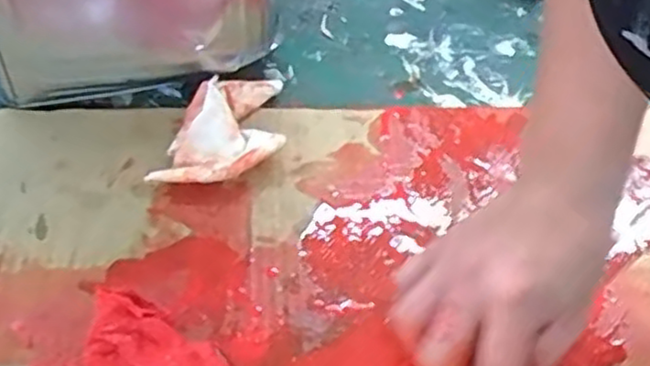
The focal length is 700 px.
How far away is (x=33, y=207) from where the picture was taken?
0.49 metres

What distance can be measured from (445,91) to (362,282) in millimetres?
221

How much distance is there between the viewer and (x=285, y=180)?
20.46 inches

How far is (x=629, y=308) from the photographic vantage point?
467 millimetres

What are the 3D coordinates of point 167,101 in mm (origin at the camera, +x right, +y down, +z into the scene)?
(-134, -69, 589)

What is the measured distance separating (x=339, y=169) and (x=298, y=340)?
144mm

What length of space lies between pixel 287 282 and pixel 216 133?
12.6 centimetres

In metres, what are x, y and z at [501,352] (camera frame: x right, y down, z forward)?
(0.088, 0.085, 0.365)

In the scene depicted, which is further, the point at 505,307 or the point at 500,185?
the point at 500,185

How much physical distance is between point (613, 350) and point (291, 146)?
0.26 meters

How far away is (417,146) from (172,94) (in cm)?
21.0

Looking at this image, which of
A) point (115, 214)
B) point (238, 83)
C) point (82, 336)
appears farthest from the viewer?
point (238, 83)

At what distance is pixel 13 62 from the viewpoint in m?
0.50

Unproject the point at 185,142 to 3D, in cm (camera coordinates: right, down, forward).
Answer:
(-10.2, -3.0, 50.9)

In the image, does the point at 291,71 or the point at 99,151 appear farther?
the point at 291,71

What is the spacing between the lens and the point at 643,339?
1.485ft

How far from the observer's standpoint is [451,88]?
2.008 feet

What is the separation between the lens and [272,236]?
48.5cm

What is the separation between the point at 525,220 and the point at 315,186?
6.99 inches

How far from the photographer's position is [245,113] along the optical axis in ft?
1.83

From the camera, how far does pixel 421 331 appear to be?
38.9 cm

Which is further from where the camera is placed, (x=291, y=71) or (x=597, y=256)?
(x=291, y=71)

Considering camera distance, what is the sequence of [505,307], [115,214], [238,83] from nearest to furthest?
[505,307] → [115,214] → [238,83]
